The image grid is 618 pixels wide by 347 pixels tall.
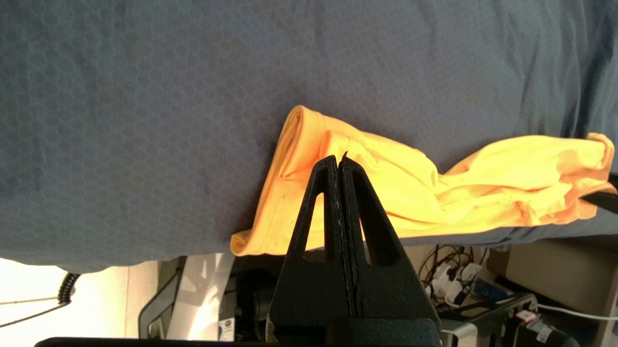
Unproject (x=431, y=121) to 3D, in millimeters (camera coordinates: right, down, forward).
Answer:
(126, -57, 319)

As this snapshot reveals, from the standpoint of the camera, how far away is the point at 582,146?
421 mm

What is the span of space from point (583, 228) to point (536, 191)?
0.330 m

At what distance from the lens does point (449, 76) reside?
0.322 metres

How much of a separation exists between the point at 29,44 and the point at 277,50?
137 millimetres

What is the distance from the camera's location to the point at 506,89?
368mm

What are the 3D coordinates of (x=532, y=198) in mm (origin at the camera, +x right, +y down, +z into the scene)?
(295, 28, 411)

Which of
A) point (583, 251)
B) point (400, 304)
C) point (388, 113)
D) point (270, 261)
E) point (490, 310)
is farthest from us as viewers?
point (583, 251)

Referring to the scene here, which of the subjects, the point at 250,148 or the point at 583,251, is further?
the point at 583,251

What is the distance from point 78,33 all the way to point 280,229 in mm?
173

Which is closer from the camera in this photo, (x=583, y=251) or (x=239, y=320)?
(x=239, y=320)

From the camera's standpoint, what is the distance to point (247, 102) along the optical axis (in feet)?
0.707

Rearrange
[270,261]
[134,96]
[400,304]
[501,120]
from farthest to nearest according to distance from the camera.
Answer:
1. [270,261]
2. [501,120]
3. [134,96]
4. [400,304]

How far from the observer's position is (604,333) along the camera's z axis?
1002 millimetres

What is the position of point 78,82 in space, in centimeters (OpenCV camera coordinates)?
(-12.6, -5.2, 17.2)

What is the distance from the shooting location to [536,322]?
55.0 centimetres

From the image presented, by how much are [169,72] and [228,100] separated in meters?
0.038

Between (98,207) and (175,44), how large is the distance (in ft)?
0.374

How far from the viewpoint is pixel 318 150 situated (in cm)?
21.9

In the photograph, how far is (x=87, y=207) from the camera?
0.651 ft

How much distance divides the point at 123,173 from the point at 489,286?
148.2 cm

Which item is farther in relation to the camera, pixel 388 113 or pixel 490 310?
pixel 490 310

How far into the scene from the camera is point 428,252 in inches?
45.69
